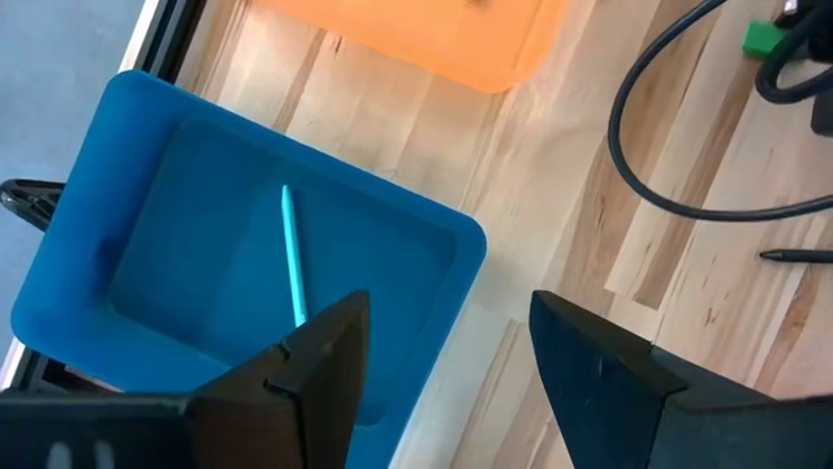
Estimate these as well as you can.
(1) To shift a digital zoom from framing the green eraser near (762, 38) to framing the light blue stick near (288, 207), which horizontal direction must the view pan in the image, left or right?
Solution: left
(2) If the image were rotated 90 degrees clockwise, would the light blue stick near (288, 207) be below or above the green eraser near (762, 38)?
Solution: above
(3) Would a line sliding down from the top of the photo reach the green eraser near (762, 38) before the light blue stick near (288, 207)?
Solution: yes
